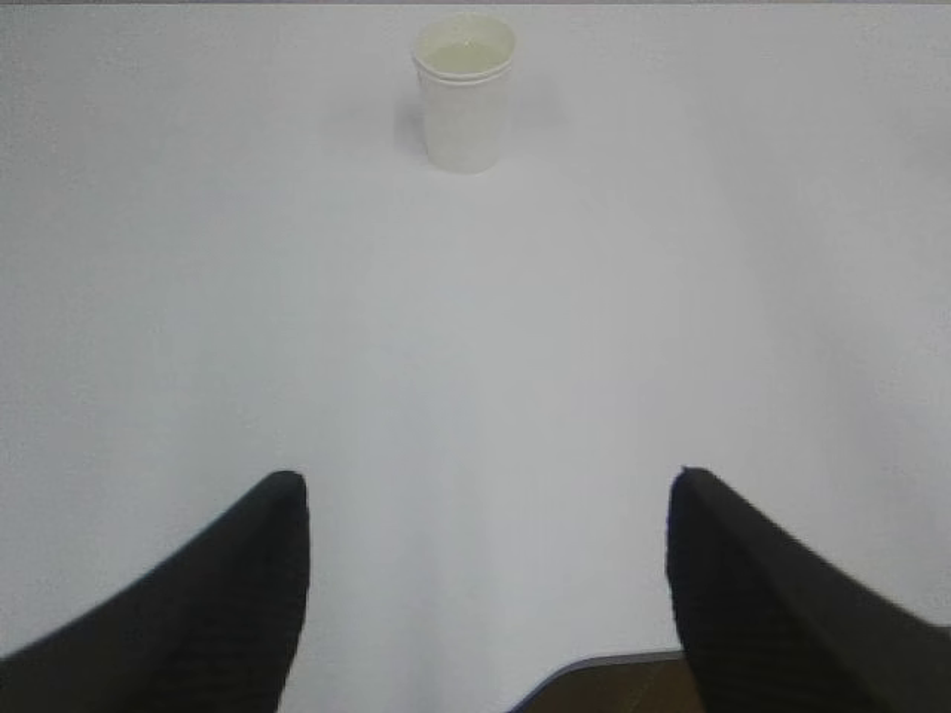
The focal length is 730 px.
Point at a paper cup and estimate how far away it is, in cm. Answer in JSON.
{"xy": [465, 89], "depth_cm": 46.7}
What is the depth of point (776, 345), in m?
0.438
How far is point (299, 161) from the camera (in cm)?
52.8
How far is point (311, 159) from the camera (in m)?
0.530
